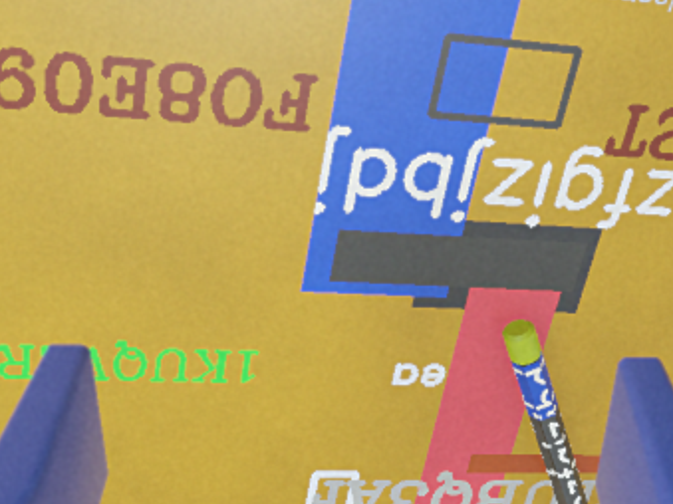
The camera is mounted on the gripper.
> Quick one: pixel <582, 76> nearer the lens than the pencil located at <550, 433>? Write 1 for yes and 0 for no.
1
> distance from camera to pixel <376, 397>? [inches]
11.0 inches
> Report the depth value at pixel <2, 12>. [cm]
21.2 centimeters
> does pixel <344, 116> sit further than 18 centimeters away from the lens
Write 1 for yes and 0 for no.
1
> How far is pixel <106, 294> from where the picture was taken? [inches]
9.8 inches
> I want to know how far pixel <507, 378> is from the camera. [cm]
28.4 centimeters
